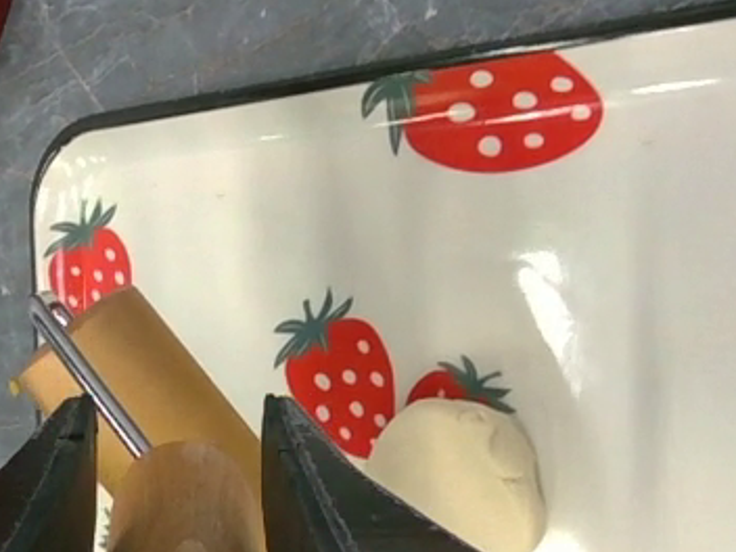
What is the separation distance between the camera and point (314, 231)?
355 mm

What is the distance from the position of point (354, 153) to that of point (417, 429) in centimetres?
10.5

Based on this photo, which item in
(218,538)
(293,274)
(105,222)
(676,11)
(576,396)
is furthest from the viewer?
(105,222)

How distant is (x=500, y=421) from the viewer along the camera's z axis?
311 millimetres

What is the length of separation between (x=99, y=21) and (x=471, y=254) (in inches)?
8.35

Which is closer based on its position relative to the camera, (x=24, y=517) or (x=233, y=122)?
(x=24, y=517)

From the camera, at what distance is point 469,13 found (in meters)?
0.327

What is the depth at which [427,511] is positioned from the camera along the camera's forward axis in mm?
319

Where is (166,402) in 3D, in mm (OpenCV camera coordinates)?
(-51, 32, 224)

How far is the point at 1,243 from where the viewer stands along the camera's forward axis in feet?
1.468

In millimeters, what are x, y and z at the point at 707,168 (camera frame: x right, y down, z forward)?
(97, -31, 291)

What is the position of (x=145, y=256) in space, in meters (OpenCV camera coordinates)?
(-0.100, -0.009, 0.395)

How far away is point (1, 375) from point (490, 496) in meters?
0.272

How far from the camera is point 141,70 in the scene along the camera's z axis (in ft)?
1.310

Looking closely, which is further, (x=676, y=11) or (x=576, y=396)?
(x=576, y=396)

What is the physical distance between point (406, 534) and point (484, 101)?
9.65 inches

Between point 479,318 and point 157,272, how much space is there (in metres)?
0.147

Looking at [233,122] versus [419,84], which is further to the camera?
[233,122]

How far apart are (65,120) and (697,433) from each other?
0.990ft

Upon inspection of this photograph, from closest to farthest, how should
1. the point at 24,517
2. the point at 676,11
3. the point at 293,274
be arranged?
the point at 24,517 < the point at 676,11 < the point at 293,274

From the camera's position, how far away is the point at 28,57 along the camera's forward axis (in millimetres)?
435

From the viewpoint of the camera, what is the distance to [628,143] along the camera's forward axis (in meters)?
0.301

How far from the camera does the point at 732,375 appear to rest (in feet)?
0.947
